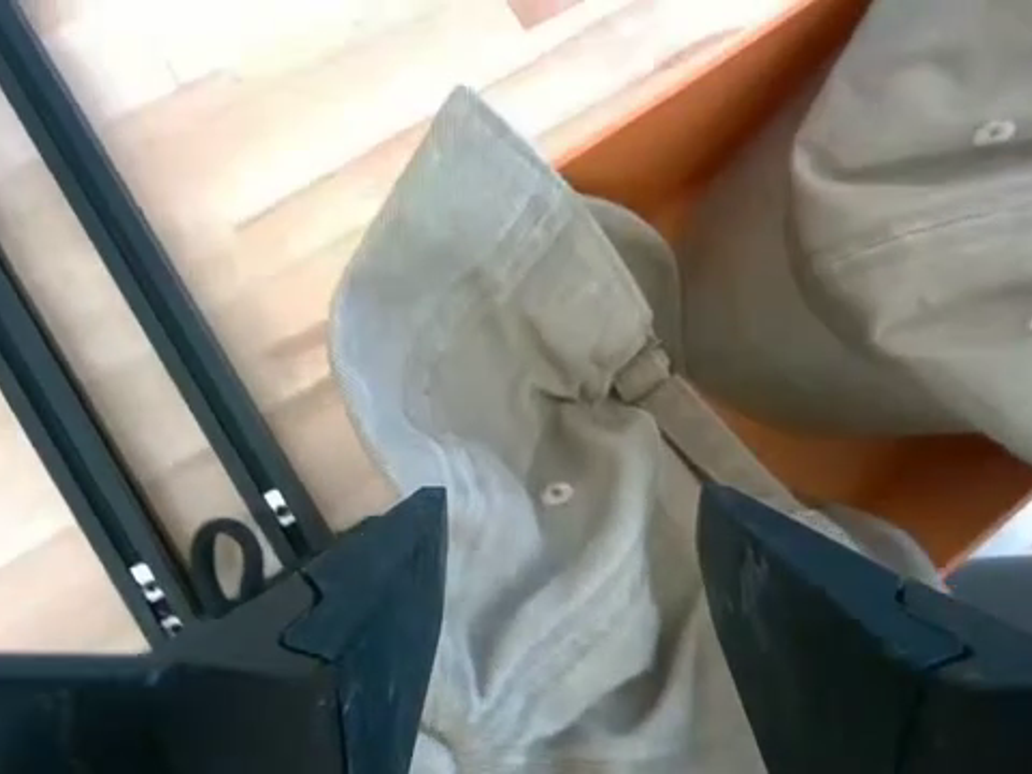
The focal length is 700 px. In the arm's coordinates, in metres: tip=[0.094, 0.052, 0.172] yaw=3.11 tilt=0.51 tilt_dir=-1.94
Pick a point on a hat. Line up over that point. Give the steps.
Hat: pixel (962, 226)
Where the gripper would land: (430, 497)
Gap right in the picture ≈ 0.139 m
Gap up in the picture ≈ 0.078 m
Picture right, in the arm's axes = (cos(yaw), sin(yaw)) = (cos(3.11), sin(3.11)) = (-1.000, 0.032)
Picture up, in the arm's axes = (-sin(yaw), cos(yaw)) = (-0.032, -1.000)
Move = gap right * picture right + gap up * picture up = 0.139 * (-1.000, 0.032) + 0.078 * (-0.032, -1.000) = (-0.141, -0.074) m
Target = tip + move = (0.094, 0.052) + (-0.141, -0.074) = (-0.047, -0.022) m
Distance to move = sqrt((-0.141)^2 + (-0.074)^2) = 0.159 m
Lined up to begin with (within 0.02 m)? 0.159 >= 0.02, so no
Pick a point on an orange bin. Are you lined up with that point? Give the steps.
Orange bin: pixel (942, 484)
Where the gripper would land: (430, 497)
Gap right in the picture ≈ 0.210 m
Gap up in the picture ≈ 0.006 m
Picture right, in the arm's axes = (cos(yaw), sin(yaw)) = (cos(3.11), sin(3.11)) = (-1.000, 0.032)
Picture up, in the arm's axes = (-sin(yaw), cos(yaw)) = (-0.032, -1.000)
Move = gap right * picture right + gap up * picture up = 0.210 * (-1.000, 0.032) + 0.006 * (-0.032, -1.000) = (-0.210, 0.001) m
Target = tip + move = (0.094, 0.052) + (-0.210, 0.001) = (-0.116, 0.053) m
Distance to move = sqrt((-0.210)^2 + 0.001^2) = 0.210 m
Lined up (within 0.02 m)? 0.210 >= 0.02, so no
